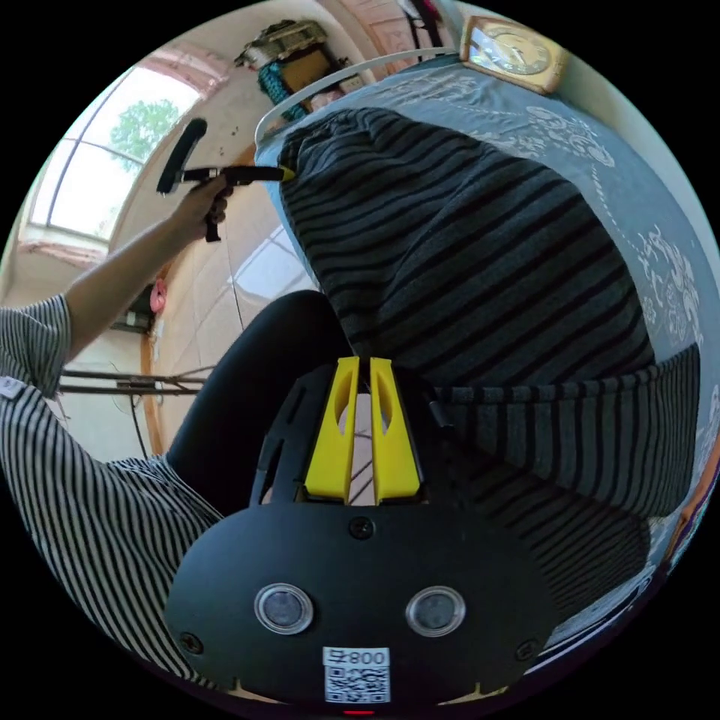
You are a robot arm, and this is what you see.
Q1. distance camera the point at 427,208
Answer in cm.
A1. ~20.0 cm

Q2. Pick the farther one: the point at 401,430 or the point at 413,197.
A2. the point at 413,197

Q3. From the camera's viewpoint, is the point at 250,538 closer in than the point at 495,501?
A3. yep

Q4. The point at 502,442: more than 8 cm from the lens or not?
A4. yep

